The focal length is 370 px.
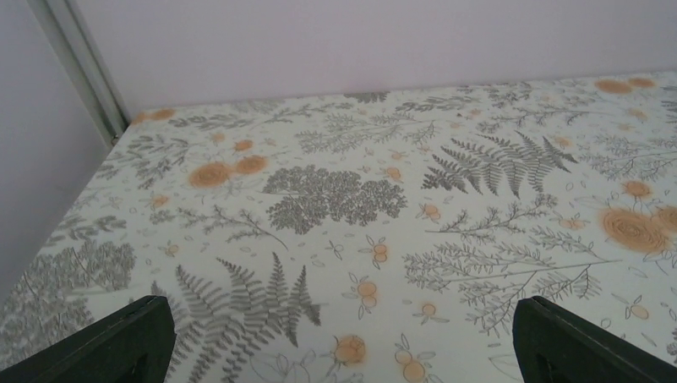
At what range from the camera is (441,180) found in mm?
336

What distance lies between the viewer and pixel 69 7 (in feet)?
1.259

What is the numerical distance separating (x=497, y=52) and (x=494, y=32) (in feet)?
0.089

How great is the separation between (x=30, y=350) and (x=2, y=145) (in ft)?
0.617

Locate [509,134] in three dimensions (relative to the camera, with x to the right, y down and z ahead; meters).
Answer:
(0.182, -0.060, 0.387)

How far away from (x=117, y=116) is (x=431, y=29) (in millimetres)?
403

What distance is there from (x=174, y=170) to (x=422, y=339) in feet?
0.927

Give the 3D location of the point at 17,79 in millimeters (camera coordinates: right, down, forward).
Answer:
(-298, -104, 333)

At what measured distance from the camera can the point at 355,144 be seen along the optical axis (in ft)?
1.263

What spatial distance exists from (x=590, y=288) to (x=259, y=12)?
0.406 metres

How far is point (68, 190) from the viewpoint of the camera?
38.4 cm

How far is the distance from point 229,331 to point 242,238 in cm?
8.0

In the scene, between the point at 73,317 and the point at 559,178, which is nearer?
the point at 73,317

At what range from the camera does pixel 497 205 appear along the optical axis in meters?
0.308

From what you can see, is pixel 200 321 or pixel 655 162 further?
pixel 655 162

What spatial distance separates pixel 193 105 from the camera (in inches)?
18.55

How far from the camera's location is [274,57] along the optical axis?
44.3cm

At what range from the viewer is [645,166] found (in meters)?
0.337

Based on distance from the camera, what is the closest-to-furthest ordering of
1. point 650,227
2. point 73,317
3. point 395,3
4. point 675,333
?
1. point 675,333
2. point 73,317
3. point 650,227
4. point 395,3

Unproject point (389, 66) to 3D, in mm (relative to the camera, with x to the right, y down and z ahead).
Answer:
(64, -158, 460)

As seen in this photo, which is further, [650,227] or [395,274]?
[650,227]

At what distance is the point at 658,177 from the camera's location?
1.067 ft

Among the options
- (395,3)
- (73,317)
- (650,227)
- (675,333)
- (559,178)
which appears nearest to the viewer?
(675,333)
